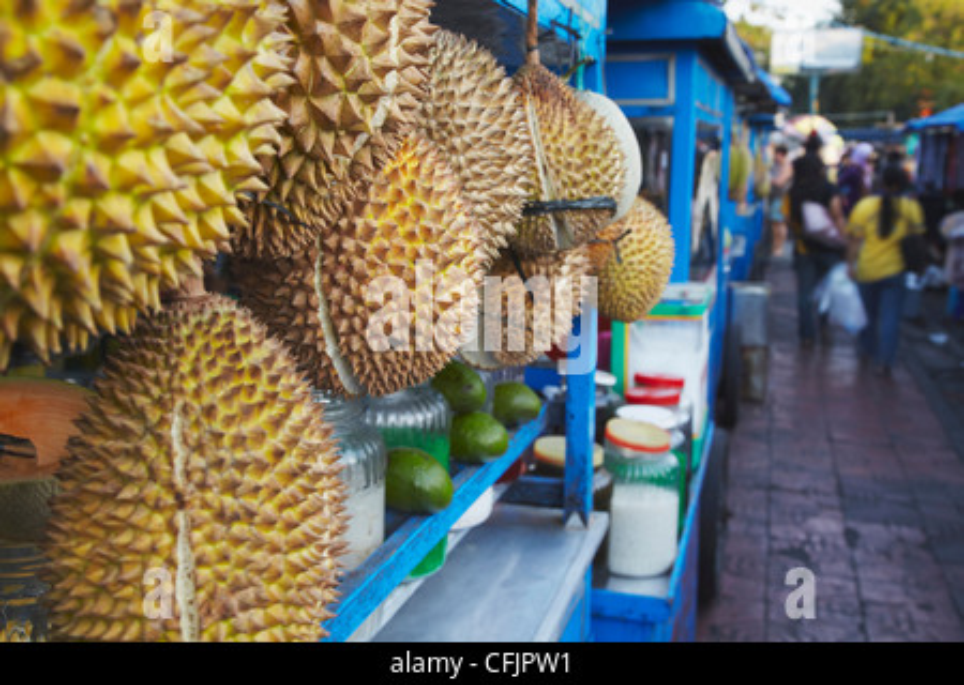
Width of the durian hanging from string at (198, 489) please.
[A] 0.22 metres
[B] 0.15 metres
A
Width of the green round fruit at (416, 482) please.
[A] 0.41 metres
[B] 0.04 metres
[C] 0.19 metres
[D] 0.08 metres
D
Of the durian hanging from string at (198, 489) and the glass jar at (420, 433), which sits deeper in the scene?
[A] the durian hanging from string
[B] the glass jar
B
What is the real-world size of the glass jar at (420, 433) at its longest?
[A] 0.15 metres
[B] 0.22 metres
B
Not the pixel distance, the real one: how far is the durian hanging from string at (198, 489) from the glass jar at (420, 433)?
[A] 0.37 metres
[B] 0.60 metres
B
